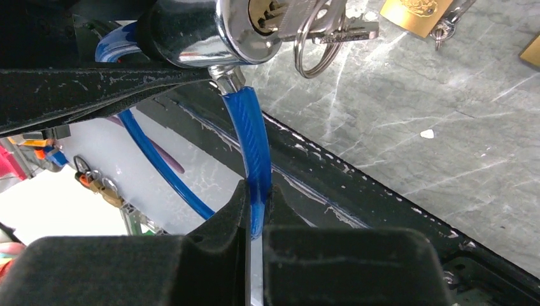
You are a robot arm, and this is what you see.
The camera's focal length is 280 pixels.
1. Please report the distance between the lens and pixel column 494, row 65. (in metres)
0.184 m
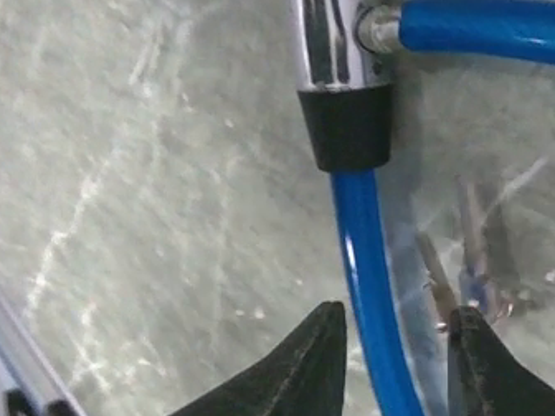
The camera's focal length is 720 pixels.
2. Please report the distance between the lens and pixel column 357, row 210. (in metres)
0.192 m
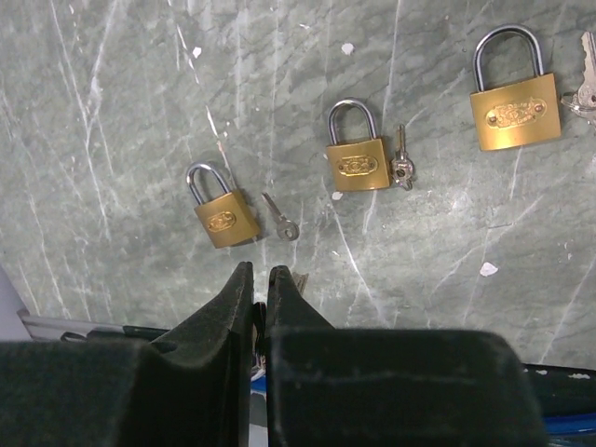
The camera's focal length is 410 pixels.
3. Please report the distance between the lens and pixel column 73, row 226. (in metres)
0.459 m
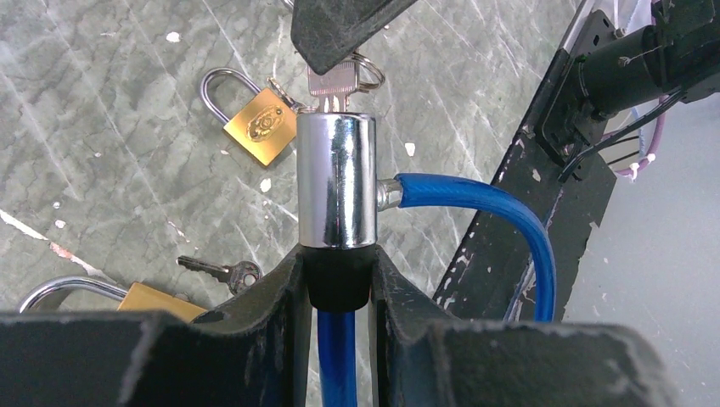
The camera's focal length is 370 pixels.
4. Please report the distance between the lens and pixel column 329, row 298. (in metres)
0.113 m
